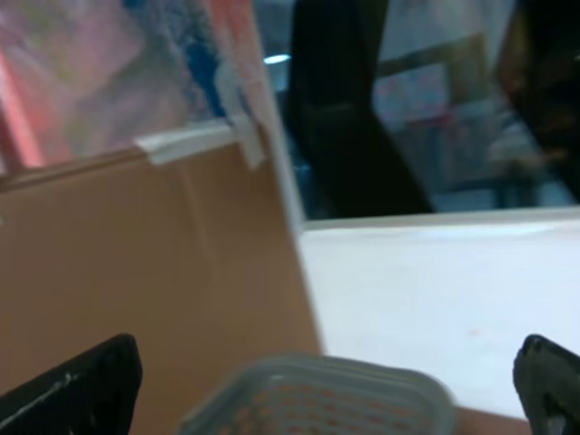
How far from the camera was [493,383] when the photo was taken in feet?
2.214

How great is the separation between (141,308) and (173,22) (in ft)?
1.441

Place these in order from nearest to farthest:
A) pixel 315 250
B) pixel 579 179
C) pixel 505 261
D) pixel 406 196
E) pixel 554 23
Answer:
pixel 554 23 < pixel 579 179 < pixel 505 261 < pixel 406 196 < pixel 315 250

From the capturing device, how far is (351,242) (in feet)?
2.567

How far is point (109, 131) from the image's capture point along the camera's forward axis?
0.550 m

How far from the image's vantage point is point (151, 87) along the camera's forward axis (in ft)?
1.964

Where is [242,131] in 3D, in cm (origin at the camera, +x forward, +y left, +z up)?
(72.6, 8.5, 15.8)

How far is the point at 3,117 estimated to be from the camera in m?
0.465

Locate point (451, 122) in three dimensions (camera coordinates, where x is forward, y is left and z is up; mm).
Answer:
(613, -261, 154)

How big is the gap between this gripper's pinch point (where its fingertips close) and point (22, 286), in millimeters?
477

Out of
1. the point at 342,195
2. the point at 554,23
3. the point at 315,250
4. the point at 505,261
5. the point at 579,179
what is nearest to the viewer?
the point at 554,23

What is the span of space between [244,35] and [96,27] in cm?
28.0

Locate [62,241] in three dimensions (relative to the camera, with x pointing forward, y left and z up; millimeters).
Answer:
(493, 272, -28)

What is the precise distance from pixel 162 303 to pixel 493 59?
1.974ft

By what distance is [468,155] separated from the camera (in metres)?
0.614

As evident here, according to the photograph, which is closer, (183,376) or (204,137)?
(183,376)

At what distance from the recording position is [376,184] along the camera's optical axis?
73.1 cm

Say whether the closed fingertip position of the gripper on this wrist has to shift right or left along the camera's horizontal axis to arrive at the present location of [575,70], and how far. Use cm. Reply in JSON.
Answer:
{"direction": "right", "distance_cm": 38.1}

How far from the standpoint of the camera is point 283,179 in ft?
2.634

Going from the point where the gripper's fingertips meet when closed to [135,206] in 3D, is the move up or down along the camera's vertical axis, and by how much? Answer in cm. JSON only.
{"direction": "up", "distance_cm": 5.0}

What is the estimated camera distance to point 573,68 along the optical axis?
1.633 feet

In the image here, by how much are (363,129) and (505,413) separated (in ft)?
1.904

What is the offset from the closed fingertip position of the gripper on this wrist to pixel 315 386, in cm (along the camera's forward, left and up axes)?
(43.2, -2.8, -19.4)

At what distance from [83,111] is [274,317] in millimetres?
469

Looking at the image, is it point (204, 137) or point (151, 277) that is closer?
point (151, 277)

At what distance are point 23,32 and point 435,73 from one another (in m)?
0.554
